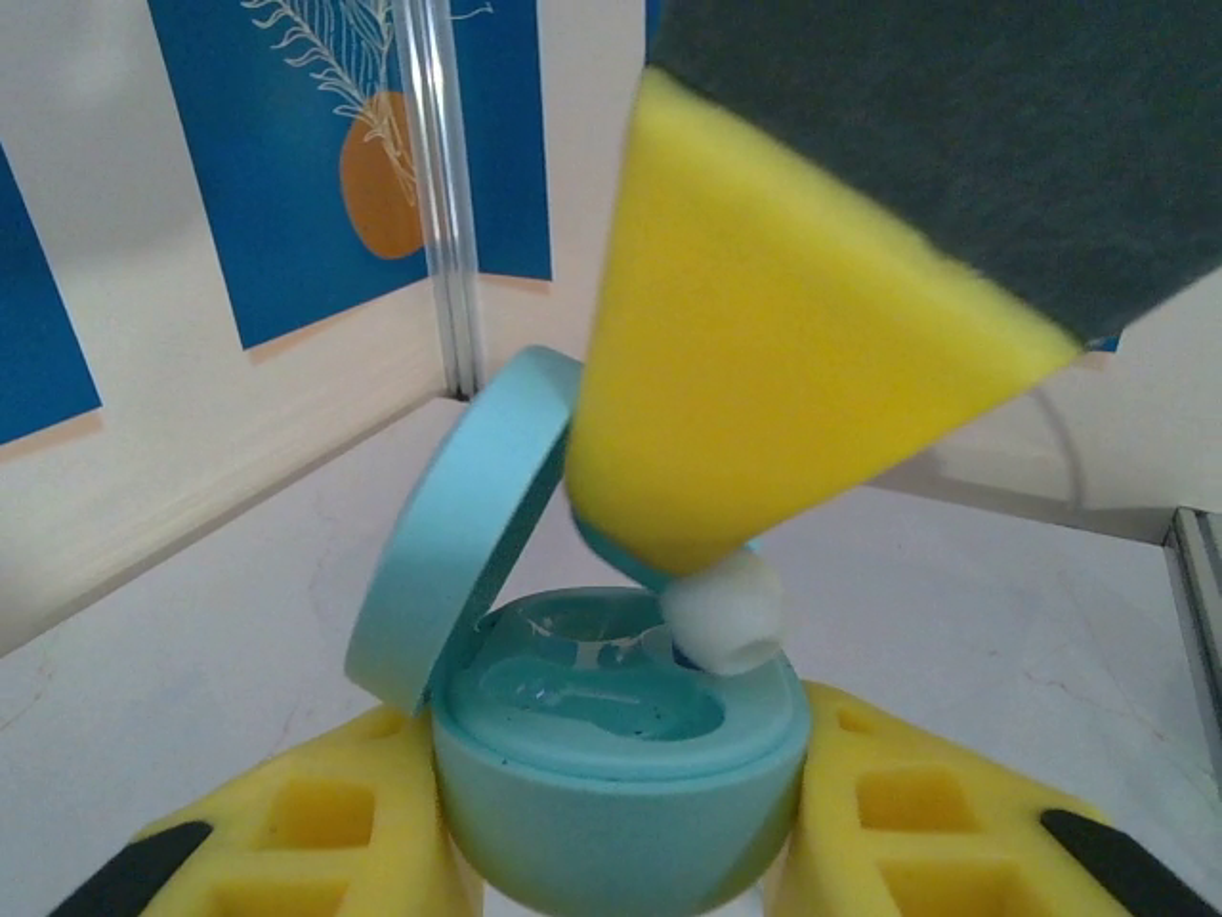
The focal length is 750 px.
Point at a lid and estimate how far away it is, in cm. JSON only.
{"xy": [472, 511], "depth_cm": 6.1}
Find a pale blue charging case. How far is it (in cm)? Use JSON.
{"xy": [617, 782], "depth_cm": 6.2}
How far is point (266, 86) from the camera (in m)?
0.615
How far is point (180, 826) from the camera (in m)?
0.061
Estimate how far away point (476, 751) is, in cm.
6.6
